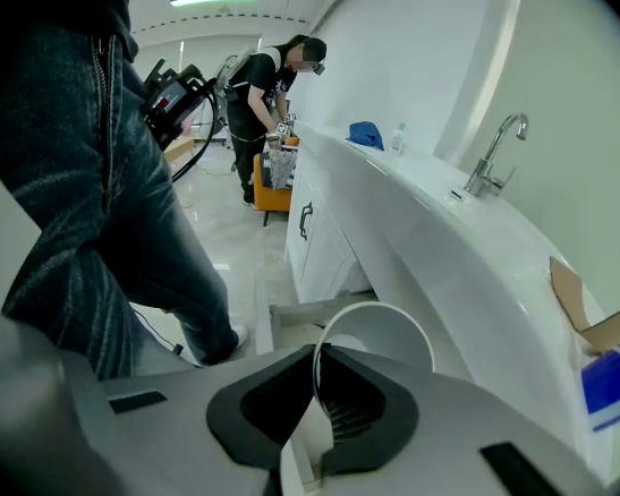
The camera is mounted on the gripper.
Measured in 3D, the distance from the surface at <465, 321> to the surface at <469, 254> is 39 millimeters.
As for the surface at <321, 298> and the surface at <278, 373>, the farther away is the surface at <321, 298>.
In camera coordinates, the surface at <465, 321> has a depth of 70 millimeters.
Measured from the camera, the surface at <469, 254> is 74 millimeters away.
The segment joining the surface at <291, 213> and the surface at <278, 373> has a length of 854 millimeters.
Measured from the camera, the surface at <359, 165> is 190 millimeters away.
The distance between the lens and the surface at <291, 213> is 881 millimeters.
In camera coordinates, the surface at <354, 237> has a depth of 274 millimeters.
